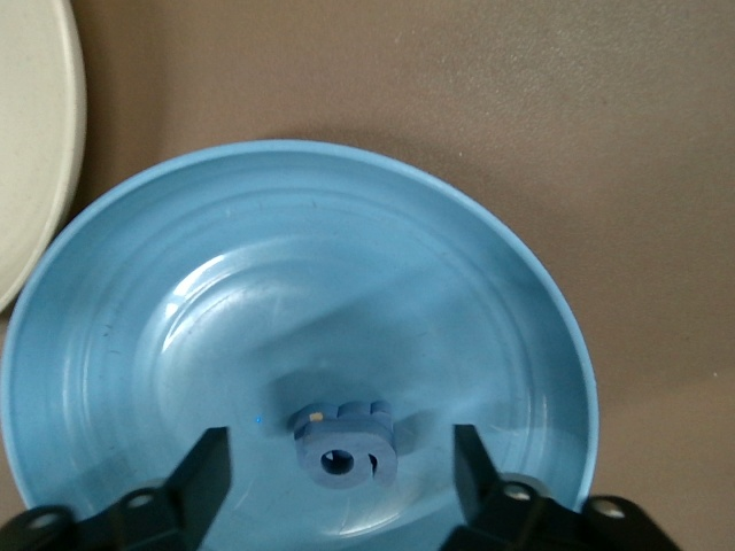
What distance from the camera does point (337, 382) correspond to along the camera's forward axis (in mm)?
169

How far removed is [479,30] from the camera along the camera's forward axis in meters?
0.141

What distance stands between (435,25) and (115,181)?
0.122 m

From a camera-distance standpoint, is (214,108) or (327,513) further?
(327,513)

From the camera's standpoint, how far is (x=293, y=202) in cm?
14.7

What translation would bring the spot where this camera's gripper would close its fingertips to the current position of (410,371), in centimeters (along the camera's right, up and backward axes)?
(2.6, 2.5, -0.2)

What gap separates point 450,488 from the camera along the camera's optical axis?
176 millimetres

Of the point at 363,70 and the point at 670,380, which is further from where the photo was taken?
the point at 670,380

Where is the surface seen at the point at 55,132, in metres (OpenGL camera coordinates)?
(-0.106, 0.049, -0.149)

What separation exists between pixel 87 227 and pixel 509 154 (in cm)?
13.6

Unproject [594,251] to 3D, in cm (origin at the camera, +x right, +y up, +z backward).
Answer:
(7.9, 0.9, -15.6)

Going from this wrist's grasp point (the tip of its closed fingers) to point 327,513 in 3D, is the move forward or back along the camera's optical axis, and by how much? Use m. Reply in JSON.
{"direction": "forward", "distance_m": 0.020}

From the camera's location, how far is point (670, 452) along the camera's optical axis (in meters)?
0.174

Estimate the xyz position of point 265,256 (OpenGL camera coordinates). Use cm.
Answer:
(-3.7, 0.7, -15.7)

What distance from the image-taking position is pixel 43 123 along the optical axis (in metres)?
0.149

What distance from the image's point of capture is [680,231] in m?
0.154

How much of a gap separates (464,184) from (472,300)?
4.0cm

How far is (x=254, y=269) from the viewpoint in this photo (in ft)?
0.519

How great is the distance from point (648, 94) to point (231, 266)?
0.497 feet

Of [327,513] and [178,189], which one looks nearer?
[178,189]

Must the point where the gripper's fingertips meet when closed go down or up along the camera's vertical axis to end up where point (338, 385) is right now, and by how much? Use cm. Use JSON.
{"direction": "up", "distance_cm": 1.9}

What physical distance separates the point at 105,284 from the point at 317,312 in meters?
0.074

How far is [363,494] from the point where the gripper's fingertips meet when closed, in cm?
3.4

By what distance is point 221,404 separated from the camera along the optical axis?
0.568ft
